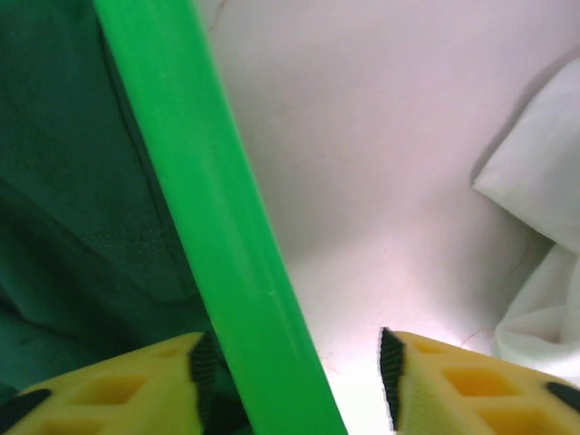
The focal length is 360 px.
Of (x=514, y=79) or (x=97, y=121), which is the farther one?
(x=514, y=79)

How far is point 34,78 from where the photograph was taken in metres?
0.12

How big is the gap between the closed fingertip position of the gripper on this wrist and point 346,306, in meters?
0.07

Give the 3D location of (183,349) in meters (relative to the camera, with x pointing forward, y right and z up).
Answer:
(0.079, -0.024, -0.030)

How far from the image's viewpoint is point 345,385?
0.517ft

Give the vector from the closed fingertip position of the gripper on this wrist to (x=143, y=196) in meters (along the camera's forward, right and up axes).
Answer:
(0.025, -0.050, 0.042)

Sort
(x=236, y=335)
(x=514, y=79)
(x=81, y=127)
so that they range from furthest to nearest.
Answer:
(x=514, y=79)
(x=81, y=127)
(x=236, y=335)

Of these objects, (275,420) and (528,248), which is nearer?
(275,420)

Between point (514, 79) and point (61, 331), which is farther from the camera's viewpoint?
point (514, 79)

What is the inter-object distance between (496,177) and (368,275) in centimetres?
7.0

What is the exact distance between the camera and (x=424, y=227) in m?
0.15

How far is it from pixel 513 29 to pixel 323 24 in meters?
0.08

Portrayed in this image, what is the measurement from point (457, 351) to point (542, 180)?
0.11m

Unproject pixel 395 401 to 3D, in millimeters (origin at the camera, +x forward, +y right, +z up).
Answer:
(82, 24, -42)

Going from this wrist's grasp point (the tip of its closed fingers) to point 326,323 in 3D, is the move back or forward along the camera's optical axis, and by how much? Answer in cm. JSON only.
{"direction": "forward", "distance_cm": 6.3}

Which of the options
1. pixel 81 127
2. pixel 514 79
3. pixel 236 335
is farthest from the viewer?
pixel 514 79

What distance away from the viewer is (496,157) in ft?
0.50

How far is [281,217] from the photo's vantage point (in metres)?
0.15

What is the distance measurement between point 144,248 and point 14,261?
4.2cm

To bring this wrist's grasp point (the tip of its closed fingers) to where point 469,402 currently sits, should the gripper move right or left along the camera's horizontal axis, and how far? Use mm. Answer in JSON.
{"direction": "right", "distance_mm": 28}

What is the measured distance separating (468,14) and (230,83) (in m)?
0.10

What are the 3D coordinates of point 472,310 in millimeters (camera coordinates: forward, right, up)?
(155, 80, -41)

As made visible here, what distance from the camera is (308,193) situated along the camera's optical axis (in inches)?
6.05

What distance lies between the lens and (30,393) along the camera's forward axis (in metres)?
0.06

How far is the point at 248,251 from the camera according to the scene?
63mm

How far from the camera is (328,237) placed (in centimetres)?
15.5

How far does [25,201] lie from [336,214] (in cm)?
11.5
